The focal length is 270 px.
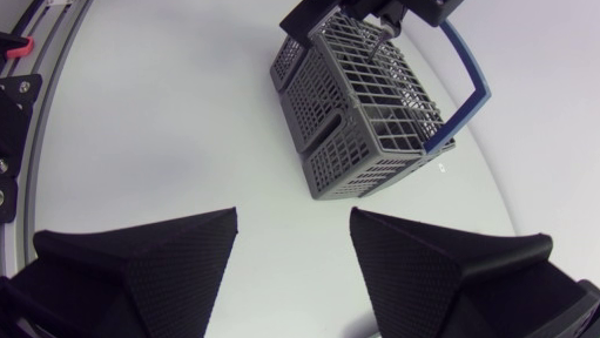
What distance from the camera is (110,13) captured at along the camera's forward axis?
291mm

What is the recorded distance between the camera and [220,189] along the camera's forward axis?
26.3cm

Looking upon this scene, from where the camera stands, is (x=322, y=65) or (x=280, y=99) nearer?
(x=322, y=65)

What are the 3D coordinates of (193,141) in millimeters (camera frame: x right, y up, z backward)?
(-116, 29, -273)

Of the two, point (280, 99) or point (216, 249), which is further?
point (280, 99)

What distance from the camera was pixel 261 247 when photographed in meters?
0.254

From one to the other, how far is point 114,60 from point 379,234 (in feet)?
1.181

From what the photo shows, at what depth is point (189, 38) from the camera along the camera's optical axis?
339 mm

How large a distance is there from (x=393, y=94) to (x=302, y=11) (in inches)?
5.82

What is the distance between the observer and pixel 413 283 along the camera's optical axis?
0.064 meters

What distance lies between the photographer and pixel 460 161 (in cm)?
52.2

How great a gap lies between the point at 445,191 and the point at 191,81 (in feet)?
1.489

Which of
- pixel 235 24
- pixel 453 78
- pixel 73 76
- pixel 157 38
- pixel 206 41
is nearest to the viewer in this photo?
pixel 73 76

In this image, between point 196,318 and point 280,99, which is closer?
point 196,318

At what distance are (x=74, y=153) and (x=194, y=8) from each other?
0.319 metres

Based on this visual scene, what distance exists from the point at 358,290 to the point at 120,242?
0.906ft

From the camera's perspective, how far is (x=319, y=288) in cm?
26.0

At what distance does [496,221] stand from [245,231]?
567 millimetres

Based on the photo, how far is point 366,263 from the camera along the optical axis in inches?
3.74

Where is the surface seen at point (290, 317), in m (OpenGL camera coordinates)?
(-0.009, -0.146, -0.232)

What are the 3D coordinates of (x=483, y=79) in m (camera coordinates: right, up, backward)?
(0.158, 0.073, -0.181)

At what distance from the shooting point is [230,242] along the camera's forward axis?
111 millimetres

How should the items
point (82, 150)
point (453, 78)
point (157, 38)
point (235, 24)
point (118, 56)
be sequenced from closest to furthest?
point (82, 150), point (118, 56), point (157, 38), point (235, 24), point (453, 78)
